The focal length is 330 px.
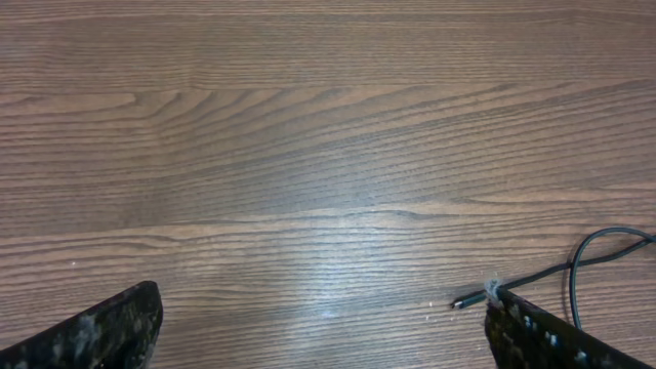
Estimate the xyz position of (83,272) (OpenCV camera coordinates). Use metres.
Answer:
(-0.181, 0.064, 0.243)

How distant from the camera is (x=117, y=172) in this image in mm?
270

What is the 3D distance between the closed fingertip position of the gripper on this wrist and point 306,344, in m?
0.173

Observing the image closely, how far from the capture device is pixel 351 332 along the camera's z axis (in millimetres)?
251

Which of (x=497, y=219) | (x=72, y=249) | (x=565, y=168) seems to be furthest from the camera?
(x=565, y=168)

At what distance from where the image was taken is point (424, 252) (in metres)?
0.278

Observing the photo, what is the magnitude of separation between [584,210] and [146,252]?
1.263 ft

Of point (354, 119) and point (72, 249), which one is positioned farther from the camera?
point (354, 119)

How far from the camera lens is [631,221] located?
31.1cm

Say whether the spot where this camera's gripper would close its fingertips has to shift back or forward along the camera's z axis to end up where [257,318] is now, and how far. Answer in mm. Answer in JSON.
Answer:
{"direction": "forward", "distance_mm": 152}

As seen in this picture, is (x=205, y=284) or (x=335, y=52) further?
(x=335, y=52)

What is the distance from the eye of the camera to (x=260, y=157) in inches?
11.38

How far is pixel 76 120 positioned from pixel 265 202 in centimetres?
17.7

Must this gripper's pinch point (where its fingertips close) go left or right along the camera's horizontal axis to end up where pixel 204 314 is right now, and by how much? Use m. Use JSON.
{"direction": "left", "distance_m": 0.091}

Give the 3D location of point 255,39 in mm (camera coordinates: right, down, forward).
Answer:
(-73, -145, 330)

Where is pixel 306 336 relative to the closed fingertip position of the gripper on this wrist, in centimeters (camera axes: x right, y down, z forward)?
(-1.6, 7.9, 15.2)

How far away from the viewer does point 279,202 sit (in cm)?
27.8

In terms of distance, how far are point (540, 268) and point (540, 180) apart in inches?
3.26

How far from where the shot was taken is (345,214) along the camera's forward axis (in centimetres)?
28.1

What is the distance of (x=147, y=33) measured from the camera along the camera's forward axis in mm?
318

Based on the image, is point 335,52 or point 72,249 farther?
point 335,52

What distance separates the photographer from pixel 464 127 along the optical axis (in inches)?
12.74

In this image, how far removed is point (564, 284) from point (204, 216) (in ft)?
1.011

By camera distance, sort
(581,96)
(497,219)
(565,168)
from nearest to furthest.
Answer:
(497,219) < (565,168) < (581,96)

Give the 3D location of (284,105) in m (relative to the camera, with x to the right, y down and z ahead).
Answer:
(-0.041, -0.075, 0.309)

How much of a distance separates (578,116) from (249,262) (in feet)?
1.180
